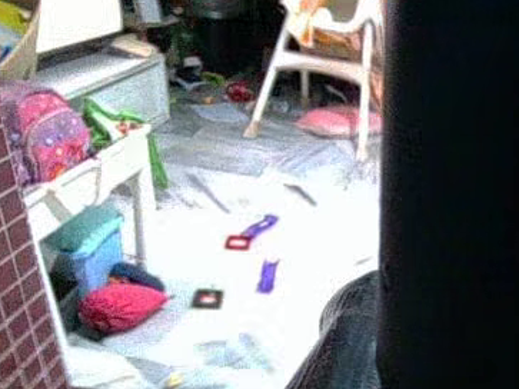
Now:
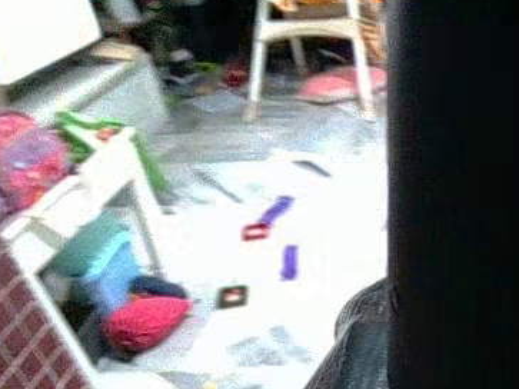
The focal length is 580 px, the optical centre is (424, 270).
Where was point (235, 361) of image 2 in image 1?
[202, 358]
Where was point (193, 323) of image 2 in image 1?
[166, 317]
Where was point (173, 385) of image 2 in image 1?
[139, 371]
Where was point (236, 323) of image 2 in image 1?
[208, 324]
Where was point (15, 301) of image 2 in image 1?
[19, 263]
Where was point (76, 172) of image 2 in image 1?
[96, 157]
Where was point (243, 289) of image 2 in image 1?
[219, 294]
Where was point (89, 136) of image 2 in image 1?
[111, 126]
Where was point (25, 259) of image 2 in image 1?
[35, 227]
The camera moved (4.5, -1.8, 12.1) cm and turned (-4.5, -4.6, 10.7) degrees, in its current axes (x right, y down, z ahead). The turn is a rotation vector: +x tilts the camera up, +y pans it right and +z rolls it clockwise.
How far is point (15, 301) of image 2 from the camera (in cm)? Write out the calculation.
Match in image 1: (19, 263)
Lens distortion: small
Corrected for the turn = (19, 263) rotated by (4.5, 4.6, -10.7) degrees = (86, 286)
Parallax in x = 86 - 15 = 71 px
Pixels from centre = 86 - 424 = -338 px
Depth = (focal length * move right - pixels from centre * move ahead) / parallax = (580 * 4.5 - (-338) * 12.1) / 71 = (2610 - (-4089.8)) / 71 = 6699.8 / 71 = 94.4 cm
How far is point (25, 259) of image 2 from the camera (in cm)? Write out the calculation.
Match in image 1: (35, 227)
Lens distortion: small
Corrected for the turn = (35, 227) rotated by (4.5, 4.6, -10.7) degrees = (92, 250)
Parallax in x = 92 - 25 = 67 px
Pixels from centre = 92 - 424 = -332 px
Depth = (focal length * move right - pixels from centre * move ahead) / parallax = (580 * 4.5 - (-332) * 12.1) / 67 = (2610 - (-4017.2)) / 67 = 6627.2 / 67 = 98.9 cm
